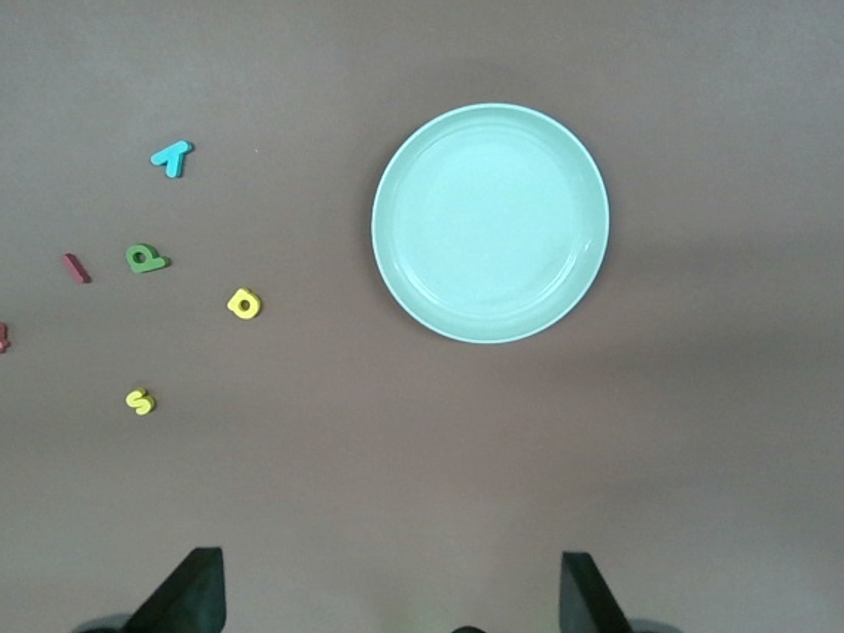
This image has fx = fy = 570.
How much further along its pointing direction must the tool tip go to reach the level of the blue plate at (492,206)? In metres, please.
0.346 m from the fingertips.
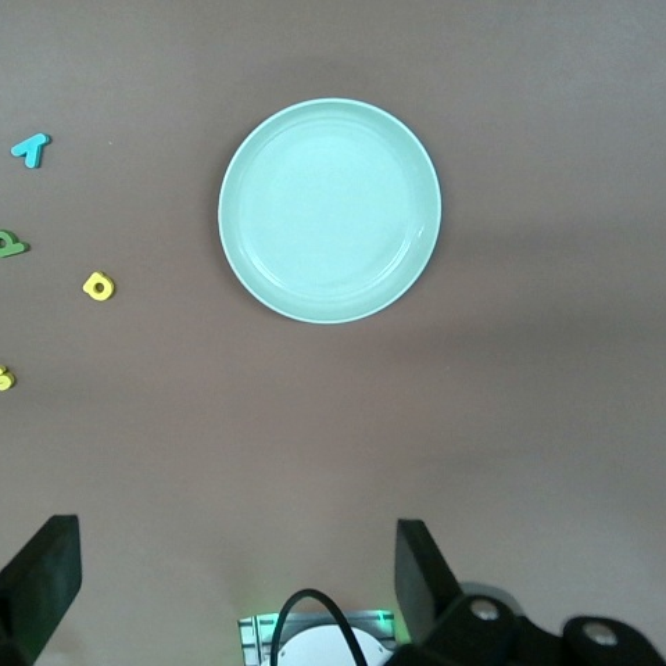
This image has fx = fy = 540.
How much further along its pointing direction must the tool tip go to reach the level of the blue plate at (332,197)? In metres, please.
0.347 m from the fingertips.
